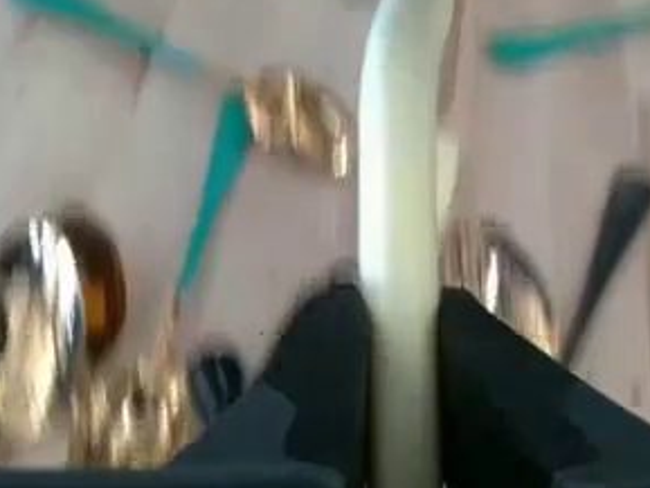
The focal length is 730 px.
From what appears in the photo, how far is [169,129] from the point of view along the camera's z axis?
0.953 ft

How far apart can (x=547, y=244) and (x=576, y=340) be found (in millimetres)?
41

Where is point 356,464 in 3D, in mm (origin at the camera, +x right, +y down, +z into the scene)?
(3, 19, 66)

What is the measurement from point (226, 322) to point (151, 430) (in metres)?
0.045

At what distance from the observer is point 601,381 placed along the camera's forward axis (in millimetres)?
272

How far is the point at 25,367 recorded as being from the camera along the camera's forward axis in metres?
0.232

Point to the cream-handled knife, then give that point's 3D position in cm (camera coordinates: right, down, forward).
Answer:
[403, 113], at (1.0, -1.7, 9.1)

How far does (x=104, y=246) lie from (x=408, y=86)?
17.4 centimetres

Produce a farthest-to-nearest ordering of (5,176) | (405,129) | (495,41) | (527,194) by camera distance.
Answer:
1. (495,41)
2. (527,194)
3. (5,176)
4. (405,129)

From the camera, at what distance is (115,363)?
244 mm

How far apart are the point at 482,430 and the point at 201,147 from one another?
22.8cm

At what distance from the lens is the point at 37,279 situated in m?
0.234

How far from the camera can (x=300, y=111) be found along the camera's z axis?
298 millimetres

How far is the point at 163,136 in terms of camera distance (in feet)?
0.949

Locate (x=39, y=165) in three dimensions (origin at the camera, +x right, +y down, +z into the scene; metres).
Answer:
(-0.108, -0.030, 0.275)

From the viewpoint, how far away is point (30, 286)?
9.19 inches

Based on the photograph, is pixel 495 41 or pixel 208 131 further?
pixel 495 41

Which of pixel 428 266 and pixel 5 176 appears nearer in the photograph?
pixel 428 266
